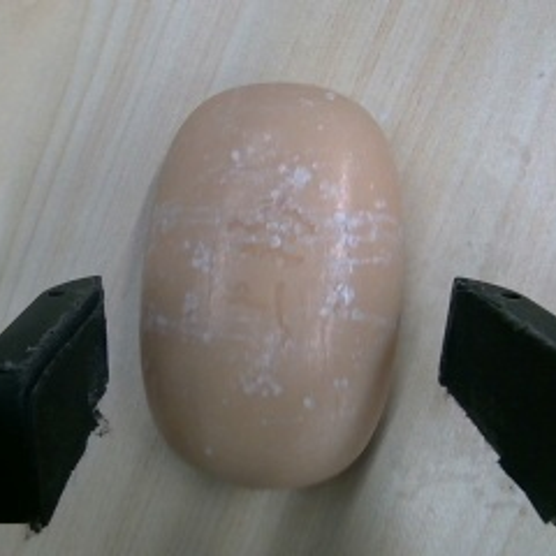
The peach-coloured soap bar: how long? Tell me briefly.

around 3.5 in

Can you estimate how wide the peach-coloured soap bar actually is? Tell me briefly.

Probably around 2.2 in.

